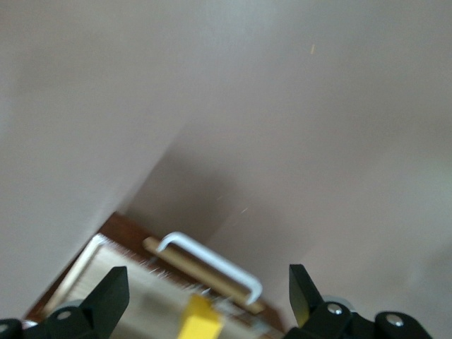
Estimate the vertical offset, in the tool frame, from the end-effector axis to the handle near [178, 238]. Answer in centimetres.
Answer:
The gripper should go 6.0 cm down.
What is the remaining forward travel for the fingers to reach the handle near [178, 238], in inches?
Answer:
8.4 in from the fingertips.
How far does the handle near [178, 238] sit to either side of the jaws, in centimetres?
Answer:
Approximately 5.6 cm to the left.
